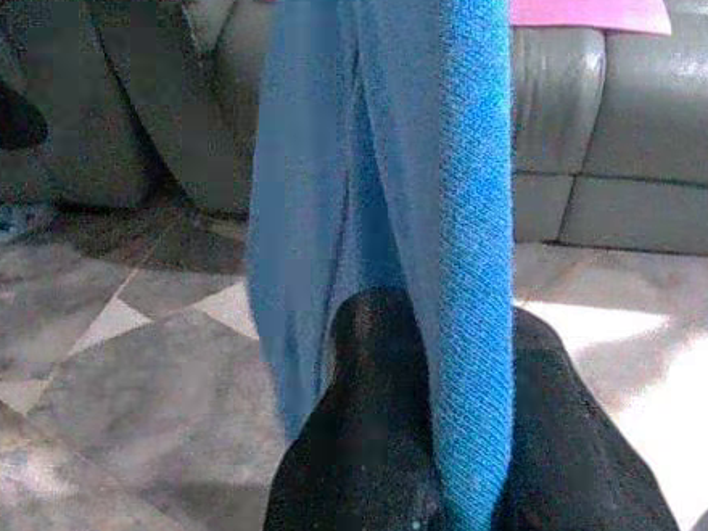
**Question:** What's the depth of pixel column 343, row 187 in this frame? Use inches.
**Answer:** 4.3 inches

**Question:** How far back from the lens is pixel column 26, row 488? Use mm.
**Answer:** 963 millimeters

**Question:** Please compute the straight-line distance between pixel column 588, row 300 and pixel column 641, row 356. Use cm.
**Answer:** 13.6 centimeters

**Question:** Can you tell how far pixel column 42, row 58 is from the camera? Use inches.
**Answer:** 41.8 inches

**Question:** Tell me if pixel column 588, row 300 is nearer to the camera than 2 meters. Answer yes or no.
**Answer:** yes

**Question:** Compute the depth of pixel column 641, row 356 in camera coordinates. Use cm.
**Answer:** 104.1 centimeters

